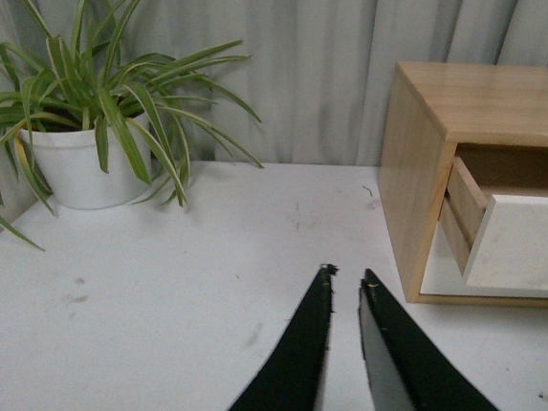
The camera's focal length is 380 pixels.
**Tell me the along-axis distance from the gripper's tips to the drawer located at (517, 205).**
The axial distance from the jaws to the drawer located at (517, 205) is 13.1cm.

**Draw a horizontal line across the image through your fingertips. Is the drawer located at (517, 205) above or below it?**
In the image, the drawer located at (517, 205) is above the fingertips.

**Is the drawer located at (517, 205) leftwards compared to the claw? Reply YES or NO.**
NO.

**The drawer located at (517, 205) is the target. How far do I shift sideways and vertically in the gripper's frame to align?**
The sideways and vertical offset from the gripper's axis to the drawer located at (517, 205) is 13.0cm to the right and 6.4cm down.

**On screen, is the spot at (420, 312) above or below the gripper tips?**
In the shot, the spot at (420, 312) is below the gripper tips.

